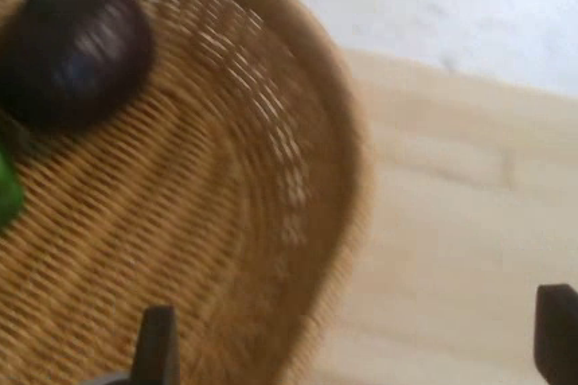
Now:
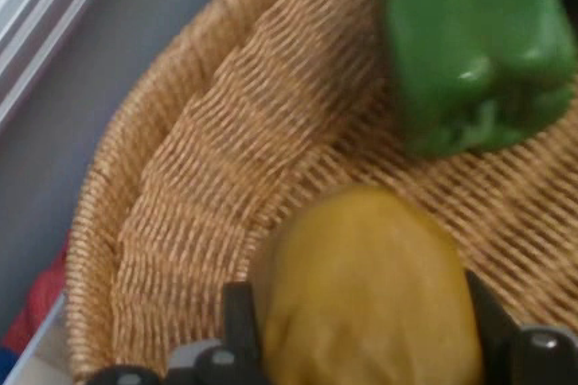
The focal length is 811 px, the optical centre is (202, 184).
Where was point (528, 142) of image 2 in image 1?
[6, 233]
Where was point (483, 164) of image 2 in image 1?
out of view
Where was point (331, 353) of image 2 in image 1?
out of view
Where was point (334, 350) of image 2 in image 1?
out of view
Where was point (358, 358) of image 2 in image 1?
out of view
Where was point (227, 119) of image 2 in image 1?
out of view
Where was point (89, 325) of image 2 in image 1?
out of view
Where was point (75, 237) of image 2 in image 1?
out of view
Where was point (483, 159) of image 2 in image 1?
out of view
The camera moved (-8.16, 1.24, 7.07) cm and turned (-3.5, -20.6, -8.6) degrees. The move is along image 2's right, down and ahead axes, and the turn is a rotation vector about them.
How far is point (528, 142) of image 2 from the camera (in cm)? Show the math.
In image 1: (6, 233)
Lens distortion: small
Corrected for the turn = (6, 233) rotated by (3.5, 20.6, 8.6) degrees = (300, 175)
Shift in x = 300 - 528 = -228 px
Pixels from centre = 300 - 202 = 98 px
Depth = (focal length × move right - pixels from centre × move ahead) / shift = (811 × (-8.16) - 98 × 7.07) / (-228) = (-6617.76 - 692.86) / (-228) = -7310.62 / (-228) = 32.1 cm
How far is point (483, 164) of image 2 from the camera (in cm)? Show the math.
In image 1: out of view, so can't triangulate
Depth by eye ≈ 32.5 cm
